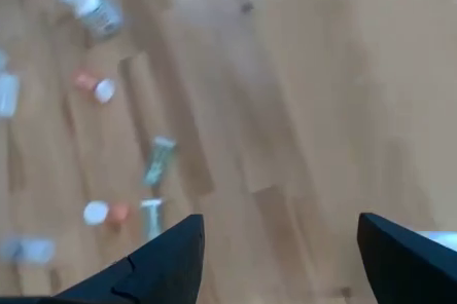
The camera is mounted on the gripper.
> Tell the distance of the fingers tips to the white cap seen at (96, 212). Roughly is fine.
My estimate: 16 in.
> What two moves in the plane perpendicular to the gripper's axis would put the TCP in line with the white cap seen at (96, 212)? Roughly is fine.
It's 9 in to the left and 6 in down.
